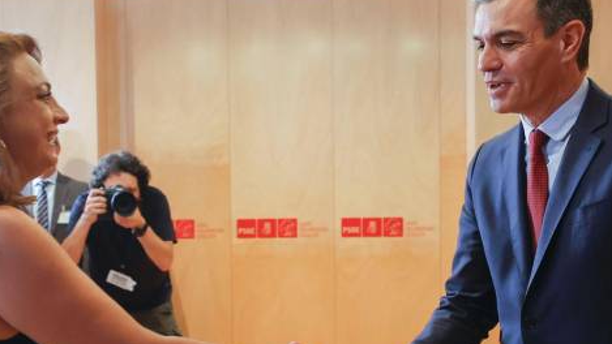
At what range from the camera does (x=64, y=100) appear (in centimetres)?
466

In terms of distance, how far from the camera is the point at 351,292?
4.80 meters

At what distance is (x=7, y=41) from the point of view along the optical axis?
132 cm

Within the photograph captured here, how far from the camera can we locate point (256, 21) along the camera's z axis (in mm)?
4868

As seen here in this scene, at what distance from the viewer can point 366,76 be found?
4817mm

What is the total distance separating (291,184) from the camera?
4830 millimetres

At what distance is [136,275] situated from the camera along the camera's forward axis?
3.90 meters

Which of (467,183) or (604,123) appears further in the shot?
(467,183)

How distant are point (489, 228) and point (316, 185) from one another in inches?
125

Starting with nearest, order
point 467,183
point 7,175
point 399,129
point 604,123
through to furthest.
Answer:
point 7,175 < point 604,123 < point 467,183 < point 399,129

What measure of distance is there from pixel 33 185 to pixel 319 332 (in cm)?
187

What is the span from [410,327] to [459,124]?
1261 millimetres

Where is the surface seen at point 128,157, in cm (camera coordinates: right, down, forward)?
(-88, -7, 398)

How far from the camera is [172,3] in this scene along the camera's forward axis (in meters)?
4.89

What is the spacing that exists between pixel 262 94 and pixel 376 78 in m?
0.69

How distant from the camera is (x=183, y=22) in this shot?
489 centimetres

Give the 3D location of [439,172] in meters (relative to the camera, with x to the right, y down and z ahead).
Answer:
(0.80, 0.00, 4.77)

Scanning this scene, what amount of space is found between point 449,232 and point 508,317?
3201 mm

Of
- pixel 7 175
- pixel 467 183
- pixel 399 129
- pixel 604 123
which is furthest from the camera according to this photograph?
pixel 399 129

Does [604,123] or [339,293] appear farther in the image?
[339,293]

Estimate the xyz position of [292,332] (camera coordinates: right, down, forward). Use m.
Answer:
(-0.08, 0.98, 4.82)

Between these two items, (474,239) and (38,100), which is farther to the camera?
(474,239)

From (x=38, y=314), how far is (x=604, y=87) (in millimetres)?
3962
